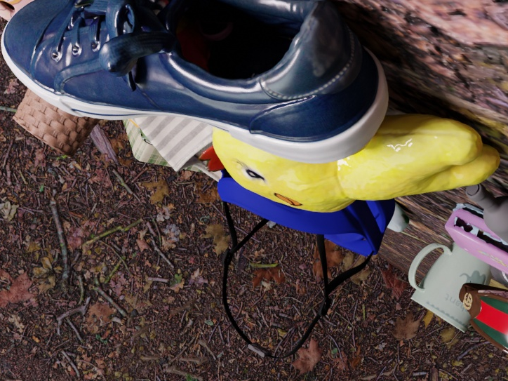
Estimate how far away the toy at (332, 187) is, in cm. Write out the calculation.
Endpoints: (227, 174), (498, 153)
Real span ~ 18.7 cm
Span in pixels = sqrt((498 - 227)**2 + (174 - 153)**2) = 272 px
Focal length ~ 640 px
Distance = focal length * real span / span in pixels = 640 * 18.7 / 272 = 44.0 cm
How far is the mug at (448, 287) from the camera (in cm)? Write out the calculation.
Endpoints: (408, 275), (469, 314)
Real span ~ 10.3 cm
Span in pixels = sqrt((469 - 408)**2 + (314 - 275)**2) = 72 px
Distance = focal length * real span / span in pixels = 640 * 10.3 / 72 = 91.6 cm
